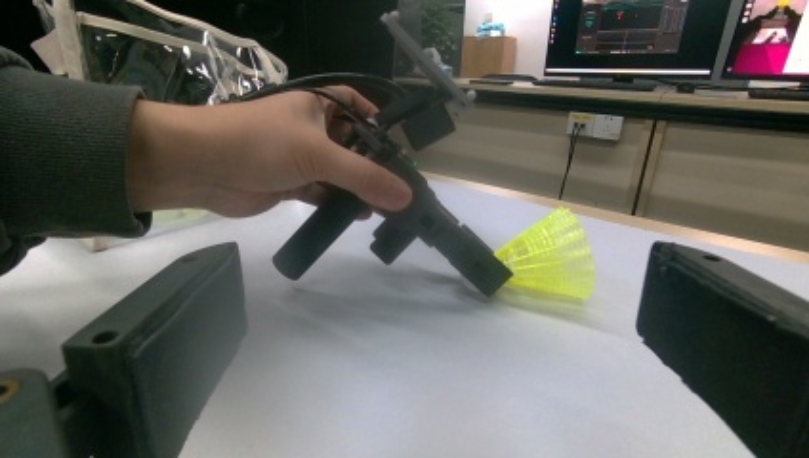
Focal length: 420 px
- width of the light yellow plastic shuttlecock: 2 inches
